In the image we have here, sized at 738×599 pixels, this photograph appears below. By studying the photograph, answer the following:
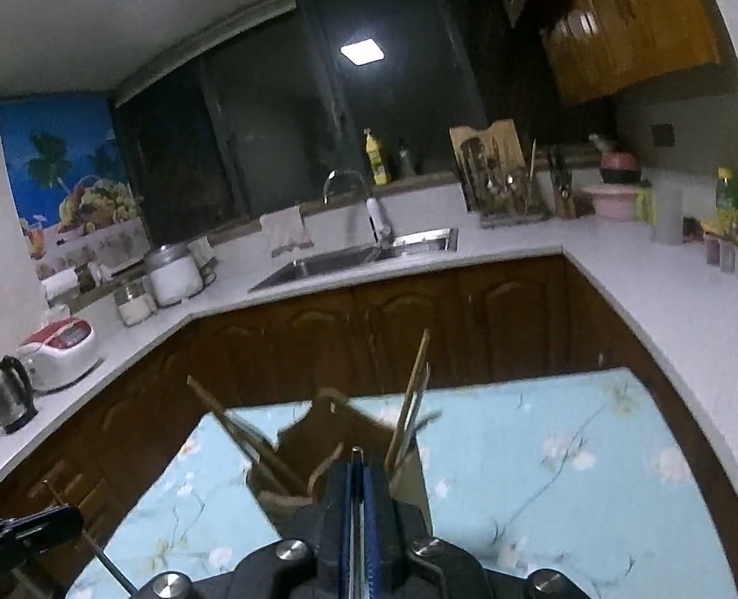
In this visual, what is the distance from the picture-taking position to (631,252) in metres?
0.907

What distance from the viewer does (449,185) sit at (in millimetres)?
1675

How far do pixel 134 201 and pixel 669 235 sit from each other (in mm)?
2654

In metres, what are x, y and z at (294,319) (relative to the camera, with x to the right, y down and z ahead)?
(-0.272, 0.072, 1.441)

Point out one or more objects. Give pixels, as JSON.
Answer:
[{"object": "kettle", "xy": [9, 394]}]

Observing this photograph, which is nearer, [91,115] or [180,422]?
[180,422]

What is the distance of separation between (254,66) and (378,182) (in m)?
1.022

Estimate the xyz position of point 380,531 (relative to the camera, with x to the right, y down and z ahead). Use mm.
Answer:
(3, 50, 76)

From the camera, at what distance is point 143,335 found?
4.714ft

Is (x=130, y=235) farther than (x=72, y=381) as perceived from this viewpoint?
Yes

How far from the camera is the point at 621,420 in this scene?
434 millimetres

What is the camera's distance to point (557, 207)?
4.920 feet

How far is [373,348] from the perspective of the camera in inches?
55.55

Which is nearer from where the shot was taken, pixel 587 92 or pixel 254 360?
pixel 587 92

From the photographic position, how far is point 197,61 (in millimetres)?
1870

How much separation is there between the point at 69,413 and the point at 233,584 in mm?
1231

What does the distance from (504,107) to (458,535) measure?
1.800 metres

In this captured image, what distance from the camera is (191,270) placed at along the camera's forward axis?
1.869 m
